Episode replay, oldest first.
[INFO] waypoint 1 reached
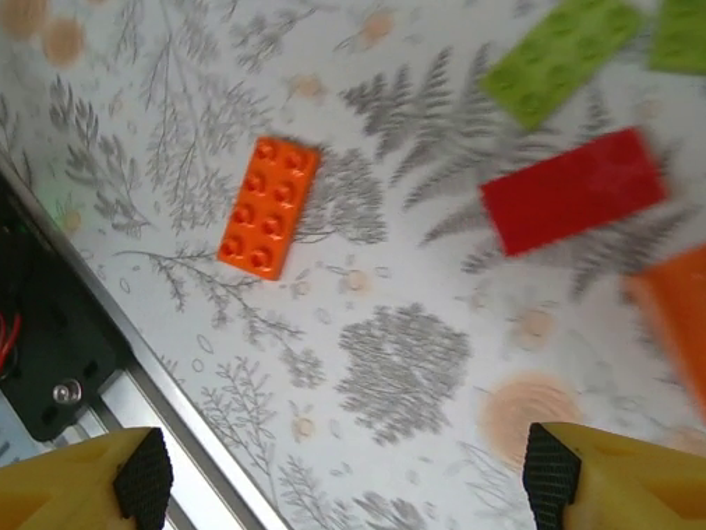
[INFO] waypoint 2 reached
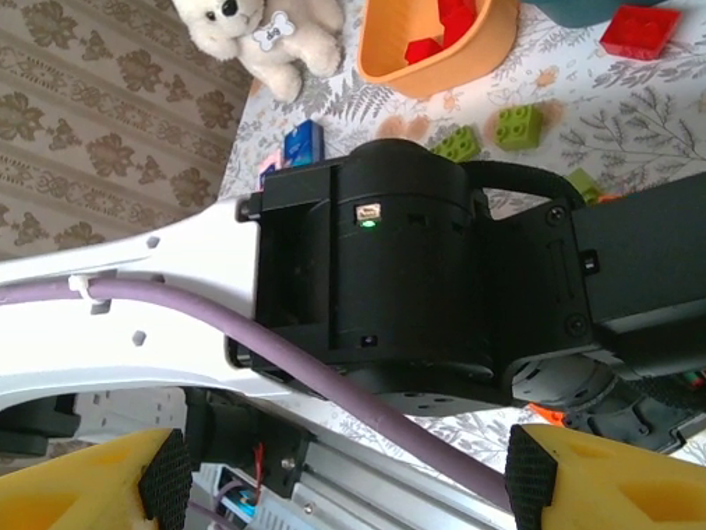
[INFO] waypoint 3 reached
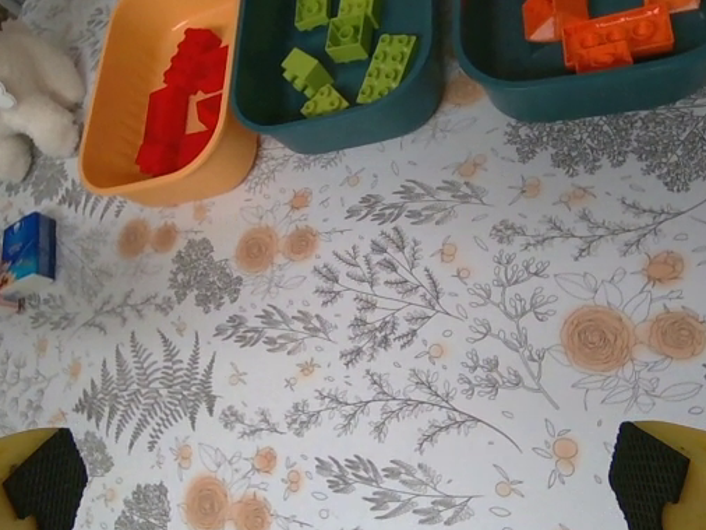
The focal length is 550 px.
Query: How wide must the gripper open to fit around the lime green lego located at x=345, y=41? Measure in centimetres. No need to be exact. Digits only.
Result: 4
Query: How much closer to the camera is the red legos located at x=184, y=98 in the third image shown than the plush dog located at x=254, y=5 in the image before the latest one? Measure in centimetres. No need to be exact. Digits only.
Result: 12
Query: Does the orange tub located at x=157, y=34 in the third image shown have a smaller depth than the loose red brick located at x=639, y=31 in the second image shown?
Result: No.
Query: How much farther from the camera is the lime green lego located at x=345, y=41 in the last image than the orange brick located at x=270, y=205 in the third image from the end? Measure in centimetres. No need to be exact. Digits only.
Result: 19
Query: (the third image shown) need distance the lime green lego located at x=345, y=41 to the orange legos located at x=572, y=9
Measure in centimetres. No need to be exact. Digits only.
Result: 17
